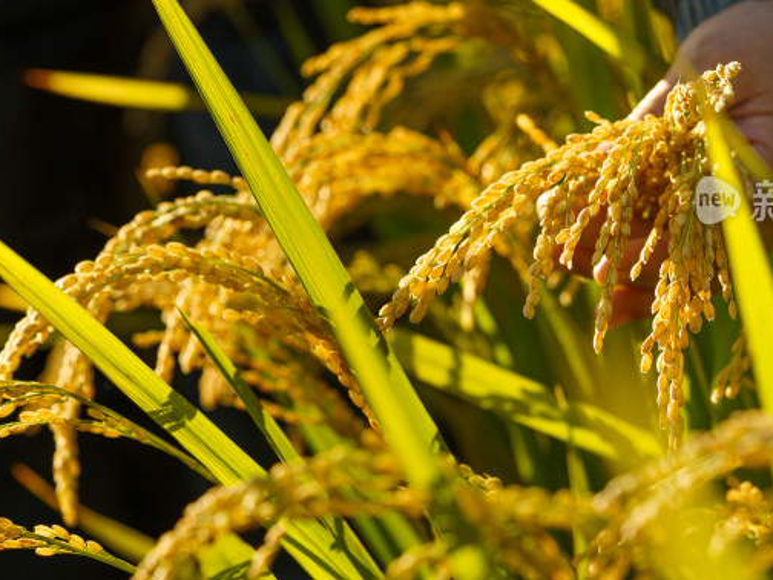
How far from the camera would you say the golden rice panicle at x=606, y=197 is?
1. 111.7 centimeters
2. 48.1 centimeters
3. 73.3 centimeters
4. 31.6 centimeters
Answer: 3.
